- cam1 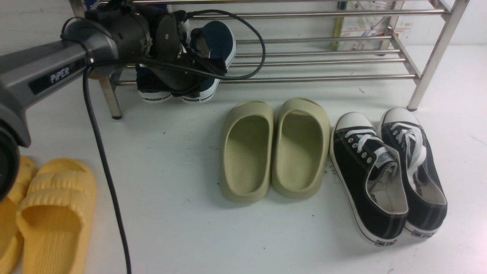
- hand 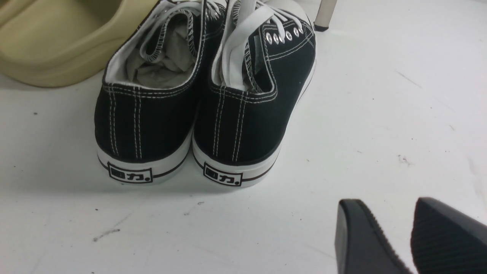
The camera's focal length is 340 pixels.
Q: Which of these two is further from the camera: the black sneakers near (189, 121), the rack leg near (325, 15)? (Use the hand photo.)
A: rack leg
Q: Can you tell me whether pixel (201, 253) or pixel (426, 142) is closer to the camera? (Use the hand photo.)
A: pixel (201, 253)
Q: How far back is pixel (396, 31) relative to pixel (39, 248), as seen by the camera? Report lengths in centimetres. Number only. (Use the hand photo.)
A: 24.2
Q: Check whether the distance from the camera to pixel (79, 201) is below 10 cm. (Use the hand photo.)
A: no
